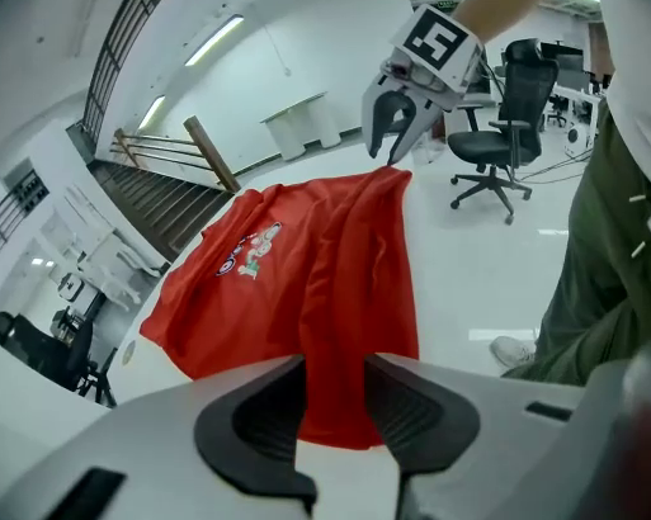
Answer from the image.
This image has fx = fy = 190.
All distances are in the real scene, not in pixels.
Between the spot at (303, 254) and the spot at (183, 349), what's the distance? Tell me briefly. Somewhere around 20.9cm.
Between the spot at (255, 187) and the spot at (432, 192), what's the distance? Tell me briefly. Somewhere around 144.9cm.
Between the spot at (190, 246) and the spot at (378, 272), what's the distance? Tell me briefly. Somewhere around 53.6cm.
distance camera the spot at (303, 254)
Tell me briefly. Around 23.3cm.
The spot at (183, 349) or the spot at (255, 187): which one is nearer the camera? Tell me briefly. That would be the spot at (183, 349).
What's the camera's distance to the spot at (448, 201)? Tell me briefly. About 130.9cm from the camera.
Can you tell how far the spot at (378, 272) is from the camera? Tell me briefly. Somewhere near 17.6cm.
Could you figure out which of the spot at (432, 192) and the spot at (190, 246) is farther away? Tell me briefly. The spot at (432, 192), it's more distant.
